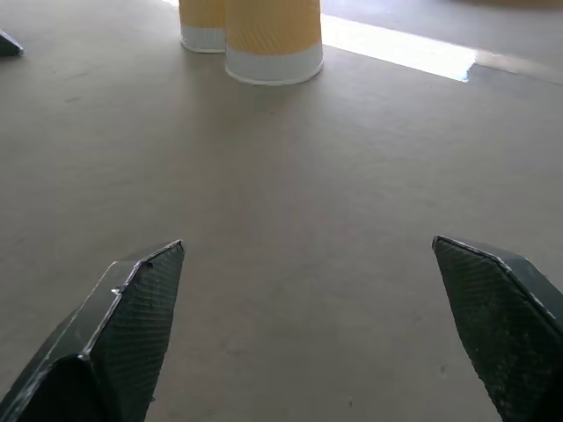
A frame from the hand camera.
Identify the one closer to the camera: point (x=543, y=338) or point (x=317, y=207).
Of point (x=543, y=338) and point (x=317, y=207), the lower depth value goes to point (x=543, y=338).

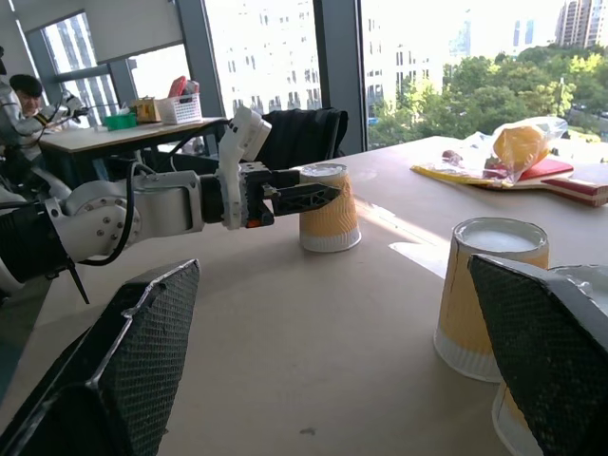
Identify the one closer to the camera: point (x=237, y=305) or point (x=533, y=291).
Of point (x=237, y=305) and point (x=533, y=291), the lower depth value goes to point (x=533, y=291).

